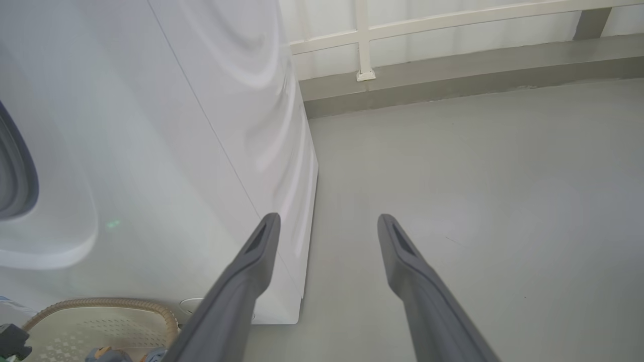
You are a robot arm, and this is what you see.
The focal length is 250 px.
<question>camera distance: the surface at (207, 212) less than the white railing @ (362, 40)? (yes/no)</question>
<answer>Yes.</answer>
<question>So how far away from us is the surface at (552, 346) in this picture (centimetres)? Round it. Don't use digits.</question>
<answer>Thirty-three centimetres.</answer>
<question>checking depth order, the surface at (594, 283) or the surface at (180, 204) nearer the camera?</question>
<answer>The surface at (180, 204).</answer>
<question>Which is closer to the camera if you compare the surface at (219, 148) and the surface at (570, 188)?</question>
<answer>The surface at (219, 148).</answer>
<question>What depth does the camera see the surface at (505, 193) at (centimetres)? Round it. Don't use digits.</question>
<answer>Fifty-three centimetres.</answer>
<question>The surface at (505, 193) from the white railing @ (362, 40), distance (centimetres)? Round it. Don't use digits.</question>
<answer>Seventy-three centimetres.</answer>
